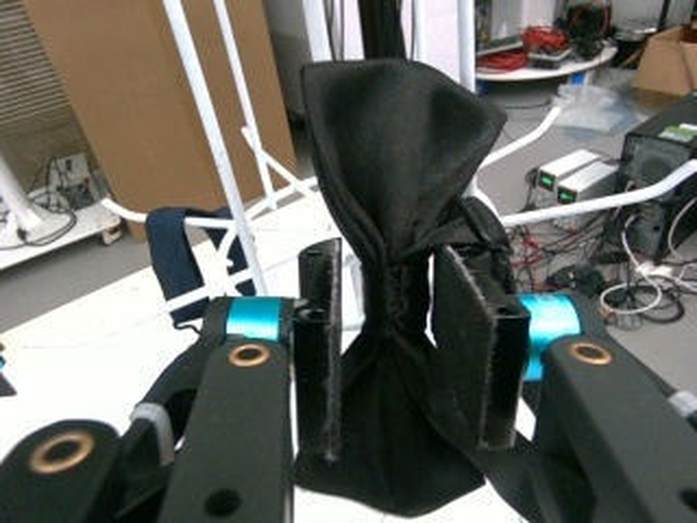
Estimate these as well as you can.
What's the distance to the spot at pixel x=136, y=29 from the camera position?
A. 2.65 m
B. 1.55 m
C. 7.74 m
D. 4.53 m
B. 1.55 m
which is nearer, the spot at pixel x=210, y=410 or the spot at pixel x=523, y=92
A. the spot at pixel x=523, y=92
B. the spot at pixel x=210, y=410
B. the spot at pixel x=210, y=410
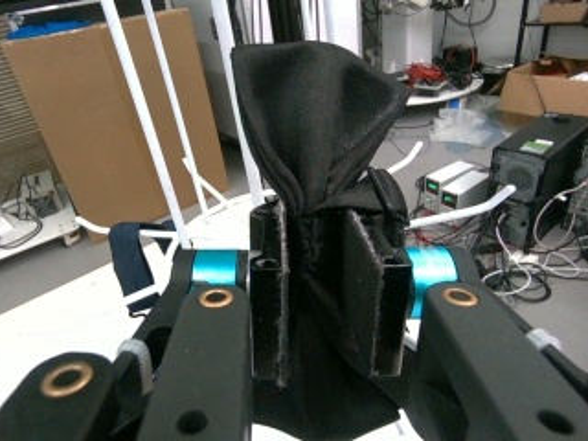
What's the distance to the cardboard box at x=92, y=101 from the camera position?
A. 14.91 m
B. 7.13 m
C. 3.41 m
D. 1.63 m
D. 1.63 m
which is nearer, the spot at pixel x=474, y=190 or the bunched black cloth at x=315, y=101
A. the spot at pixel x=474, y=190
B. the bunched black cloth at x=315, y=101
B. the bunched black cloth at x=315, y=101
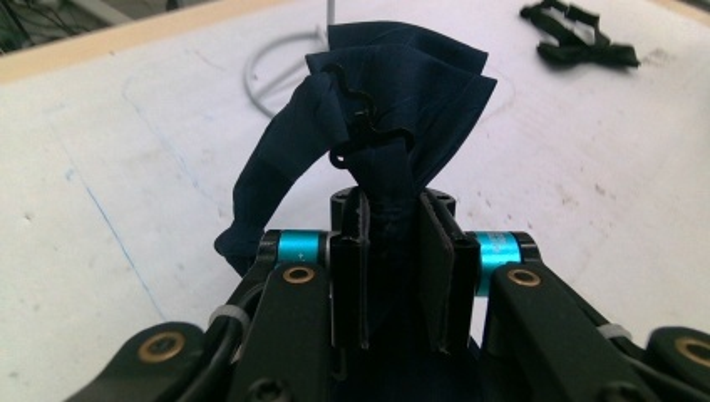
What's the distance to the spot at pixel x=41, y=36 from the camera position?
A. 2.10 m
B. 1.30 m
B. 1.30 m
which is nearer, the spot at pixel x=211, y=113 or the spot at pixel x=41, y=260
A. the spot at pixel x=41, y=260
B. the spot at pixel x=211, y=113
A. the spot at pixel x=41, y=260
